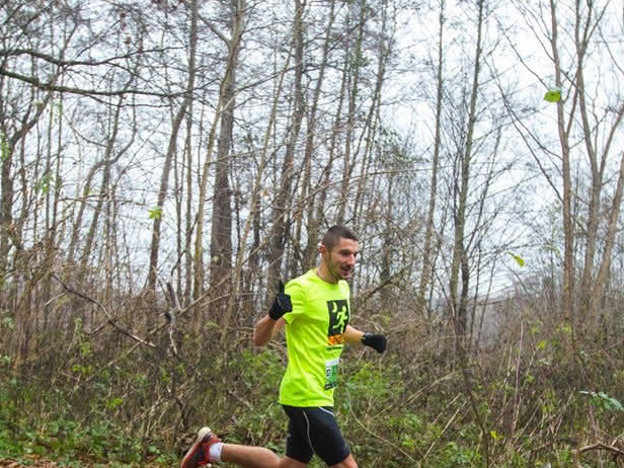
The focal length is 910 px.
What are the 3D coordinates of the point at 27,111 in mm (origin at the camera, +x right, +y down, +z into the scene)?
(-3951, -1700, 12680)

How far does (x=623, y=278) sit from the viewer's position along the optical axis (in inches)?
850

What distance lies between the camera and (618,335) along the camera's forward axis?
1227cm

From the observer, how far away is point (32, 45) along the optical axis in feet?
42.1

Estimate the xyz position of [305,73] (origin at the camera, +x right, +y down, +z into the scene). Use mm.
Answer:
(-127, -3144, 17840)

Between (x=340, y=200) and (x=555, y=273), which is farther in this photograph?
(x=555, y=273)

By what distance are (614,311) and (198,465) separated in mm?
9984

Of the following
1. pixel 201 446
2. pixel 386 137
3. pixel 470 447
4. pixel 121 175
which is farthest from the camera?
pixel 386 137

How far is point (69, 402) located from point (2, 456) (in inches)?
44.6

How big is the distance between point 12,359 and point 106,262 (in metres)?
1.60

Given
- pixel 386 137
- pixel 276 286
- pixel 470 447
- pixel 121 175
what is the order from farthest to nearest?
pixel 386 137, pixel 121 175, pixel 276 286, pixel 470 447

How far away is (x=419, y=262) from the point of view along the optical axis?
12.4m

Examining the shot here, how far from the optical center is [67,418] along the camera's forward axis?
33.6 ft

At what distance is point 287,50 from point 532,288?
6513mm

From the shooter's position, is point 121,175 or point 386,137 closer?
point 121,175

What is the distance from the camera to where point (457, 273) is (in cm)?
645

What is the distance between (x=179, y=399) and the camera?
10087mm

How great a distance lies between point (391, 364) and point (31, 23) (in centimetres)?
659

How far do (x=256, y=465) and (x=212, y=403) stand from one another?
4550 mm

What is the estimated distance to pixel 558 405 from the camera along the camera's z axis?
6014 mm

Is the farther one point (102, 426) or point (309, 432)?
point (102, 426)

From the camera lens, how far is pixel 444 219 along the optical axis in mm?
11825

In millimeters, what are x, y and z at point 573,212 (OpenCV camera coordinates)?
(5857, -492, 20452)
